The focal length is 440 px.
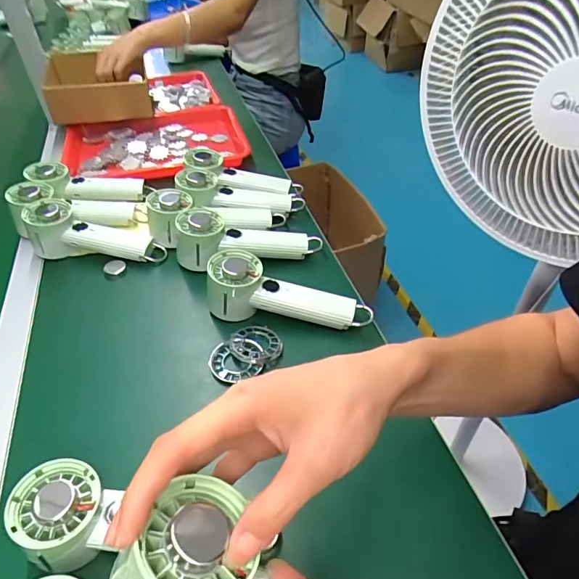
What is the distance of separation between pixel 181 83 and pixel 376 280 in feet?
2.41

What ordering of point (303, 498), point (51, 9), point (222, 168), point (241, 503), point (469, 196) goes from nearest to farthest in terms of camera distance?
point (303, 498), point (241, 503), point (469, 196), point (222, 168), point (51, 9)

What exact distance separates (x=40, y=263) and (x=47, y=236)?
0.05 meters

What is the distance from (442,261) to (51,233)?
59.96 inches

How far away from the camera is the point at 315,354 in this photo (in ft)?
1.67

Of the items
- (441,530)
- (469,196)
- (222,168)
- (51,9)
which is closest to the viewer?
(441,530)

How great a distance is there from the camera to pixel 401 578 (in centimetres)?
32.8

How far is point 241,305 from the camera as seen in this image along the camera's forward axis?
1.658 ft

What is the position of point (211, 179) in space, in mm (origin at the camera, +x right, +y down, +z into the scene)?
(-119, -167, 673)

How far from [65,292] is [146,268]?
10.9 cm

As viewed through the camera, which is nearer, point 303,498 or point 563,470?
point 303,498

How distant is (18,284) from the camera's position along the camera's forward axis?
59.5 cm

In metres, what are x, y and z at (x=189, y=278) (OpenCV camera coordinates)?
(-0.135, -0.015, 0.592)

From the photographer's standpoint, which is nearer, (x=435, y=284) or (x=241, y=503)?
(x=241, y=503)

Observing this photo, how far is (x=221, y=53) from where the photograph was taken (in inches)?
50.66

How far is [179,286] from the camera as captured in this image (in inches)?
23.03

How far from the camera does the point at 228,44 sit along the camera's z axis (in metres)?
1.30

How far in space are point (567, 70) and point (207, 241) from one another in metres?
0.41

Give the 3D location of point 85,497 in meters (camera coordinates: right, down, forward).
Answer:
(-0.153, 0.155, 0.324)

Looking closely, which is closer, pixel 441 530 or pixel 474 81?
pixel 441 530

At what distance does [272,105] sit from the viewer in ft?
4.54

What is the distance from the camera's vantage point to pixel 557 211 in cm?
46.9

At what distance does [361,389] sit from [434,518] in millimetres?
204
